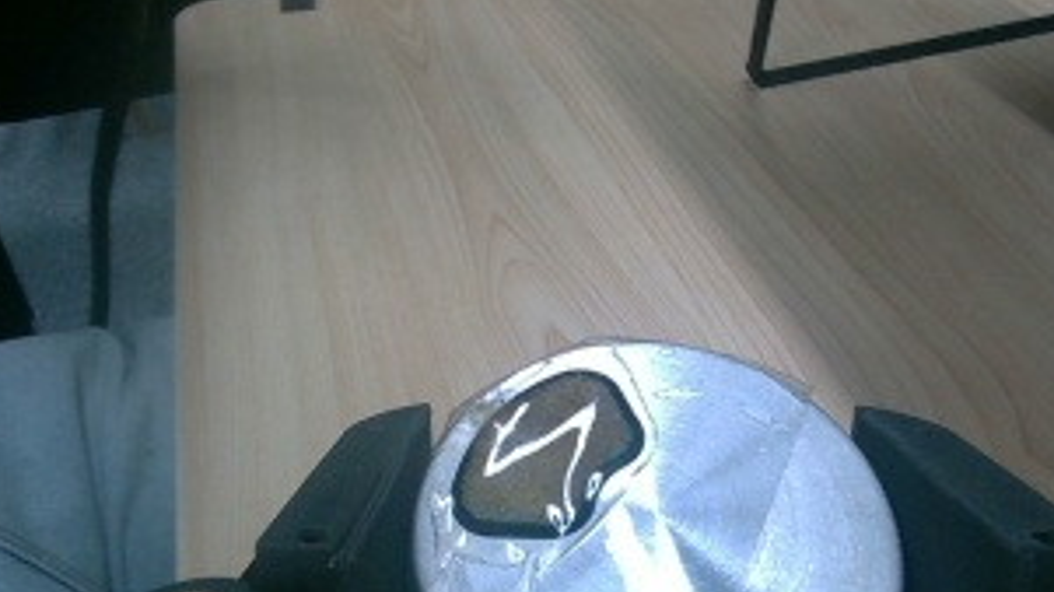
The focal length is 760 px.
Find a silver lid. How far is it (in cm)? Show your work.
Position in the image: (660, 544)
Edges: (418, 583), (898, 583)
Span in pixels = 898 - 418 = 480 px
Physical span ~ 5.1 cm
Depth = focal length * physical span / span in pixels = 760 * 5.1 / 480 = 8.1 cm
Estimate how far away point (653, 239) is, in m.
0.44
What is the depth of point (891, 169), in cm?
47.9
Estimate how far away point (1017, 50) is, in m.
0.58
